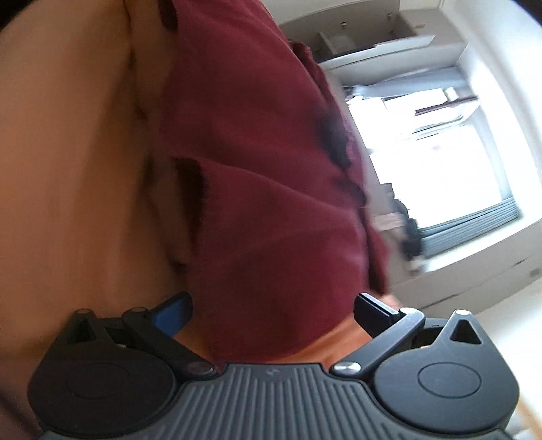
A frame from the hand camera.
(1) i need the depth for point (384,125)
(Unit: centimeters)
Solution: 227.1 cm
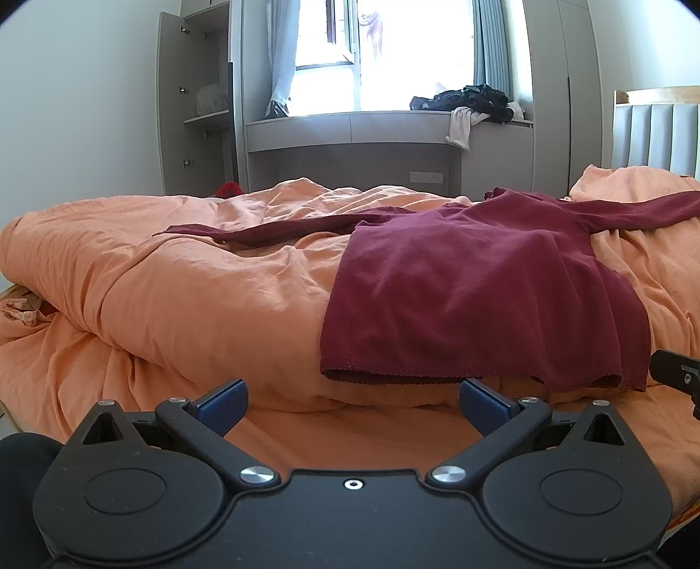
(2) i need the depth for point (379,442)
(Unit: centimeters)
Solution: 26.7 cm
